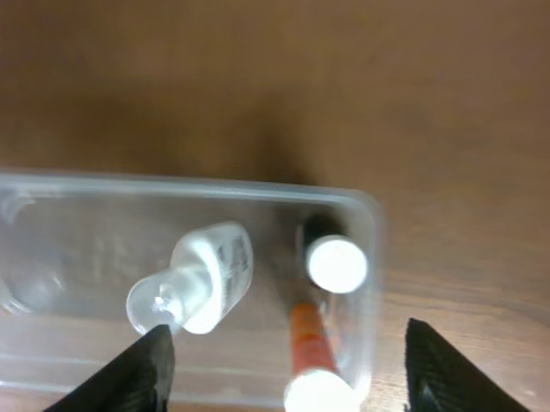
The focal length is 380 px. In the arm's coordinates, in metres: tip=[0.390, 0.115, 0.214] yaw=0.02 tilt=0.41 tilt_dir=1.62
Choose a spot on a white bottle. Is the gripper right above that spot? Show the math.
White bottle: at (187, 296)
Going straight down, the gripper lands at: (279, 243)
Gap right in the image ≈ -0.045 m
Gap up in the image ≈ -0.011 m
Image right, in the arm's axes = (cos(yaw), sin(yaw)) = (cos(0.02), sin(0.02)) = (1.000, 0.020)
Image up, in the arm's axes = (-sin(yaw), cos(yaw)) = (-0.020, 1.000)
Move = gap right × image right + gap up × image up = -0.045 × (1.000, 0.020) + (-0.011) × (-0.020, 1.000) = (-0.045, -0.012) m
Goal = tip + move = (0.390, 0.115) + (-0.045, -0.012) = (0.345, 0.103) m
Distance to move = √((-0.045)² + (-0.012)²) = 0.047 m
Lined up (within 0.02 m)? 0.047 ≥ 0.02, so no
